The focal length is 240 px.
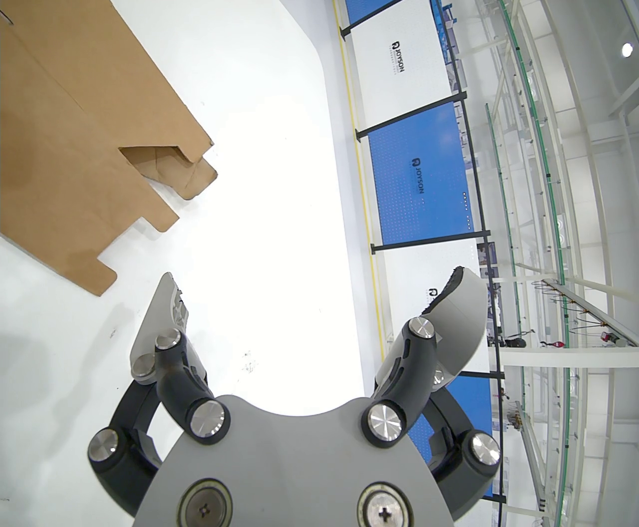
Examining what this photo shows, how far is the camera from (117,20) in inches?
5.94

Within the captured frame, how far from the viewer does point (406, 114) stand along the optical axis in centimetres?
250.7

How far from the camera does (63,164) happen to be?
137 mm

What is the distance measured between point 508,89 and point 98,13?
5.771 m

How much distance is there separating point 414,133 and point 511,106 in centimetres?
297.6

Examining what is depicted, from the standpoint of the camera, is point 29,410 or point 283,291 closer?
point 29,410

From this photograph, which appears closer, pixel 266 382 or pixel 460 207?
pixel 266 382

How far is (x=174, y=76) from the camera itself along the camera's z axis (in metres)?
0.221

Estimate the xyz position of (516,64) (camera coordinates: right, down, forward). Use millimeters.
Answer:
(3661, -3324, 3411)

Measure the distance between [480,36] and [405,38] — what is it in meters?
2.480

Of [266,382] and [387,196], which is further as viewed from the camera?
[387,196]

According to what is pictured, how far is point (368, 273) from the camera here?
100.52 inches

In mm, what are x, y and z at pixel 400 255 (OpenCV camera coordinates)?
(1178, -74, 2756)

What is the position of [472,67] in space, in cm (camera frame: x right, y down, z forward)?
(297.1, -332.8, 362.9)

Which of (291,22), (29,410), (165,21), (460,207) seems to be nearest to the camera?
(29,410)

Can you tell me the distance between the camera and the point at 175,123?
0.187m

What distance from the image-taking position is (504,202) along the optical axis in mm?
3822

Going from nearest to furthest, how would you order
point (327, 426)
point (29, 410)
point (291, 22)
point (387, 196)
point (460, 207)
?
1. point (327, 426)
2. point (29, 410)
3. point (291, 22)
4. point (460, 207)
5. point (387, 196)

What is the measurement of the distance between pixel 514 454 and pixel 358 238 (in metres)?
4.966

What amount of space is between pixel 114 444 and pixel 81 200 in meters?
0.145

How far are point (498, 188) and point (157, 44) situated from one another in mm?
5191

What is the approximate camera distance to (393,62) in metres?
2.513

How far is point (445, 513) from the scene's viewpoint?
4.5 cm
